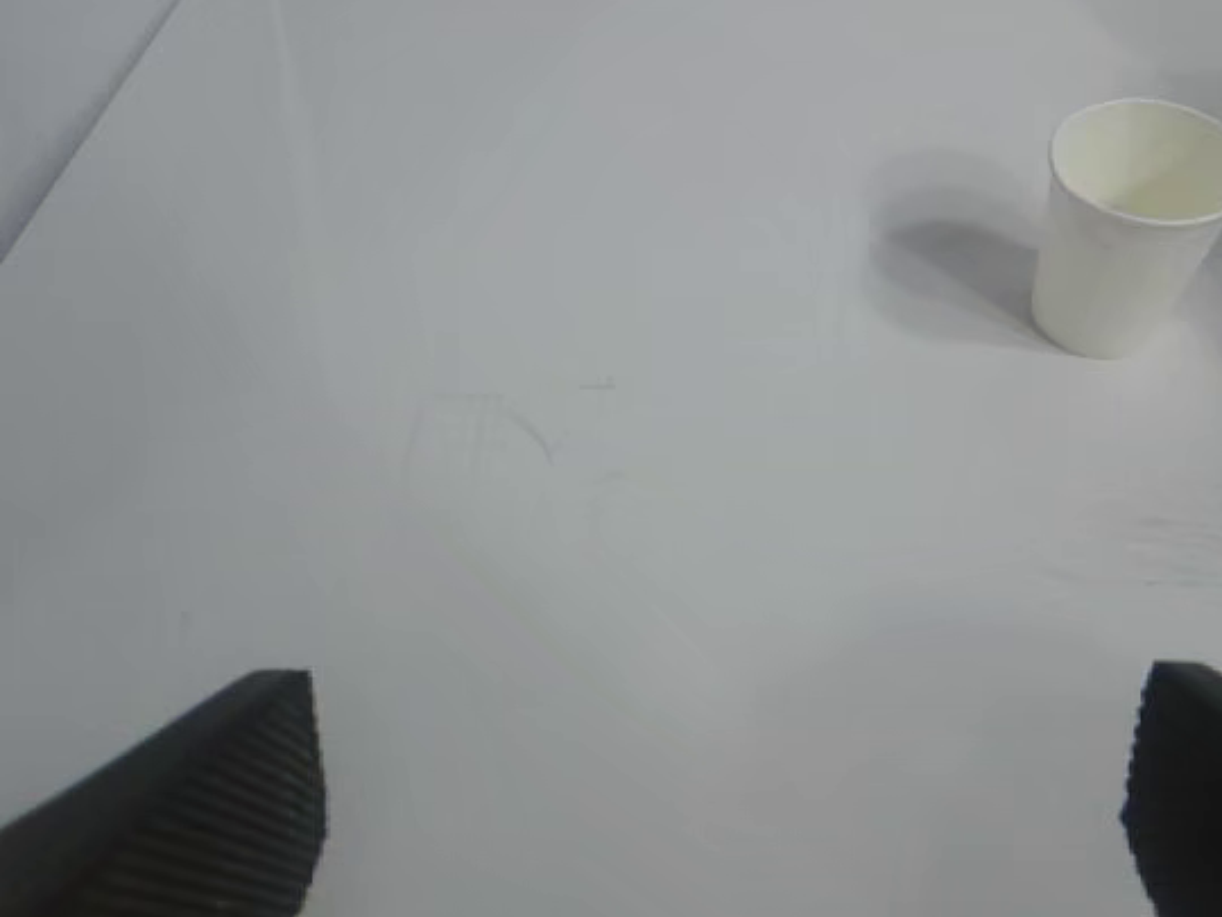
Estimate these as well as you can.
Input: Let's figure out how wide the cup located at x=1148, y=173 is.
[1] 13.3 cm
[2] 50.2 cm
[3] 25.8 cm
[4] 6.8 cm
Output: 4
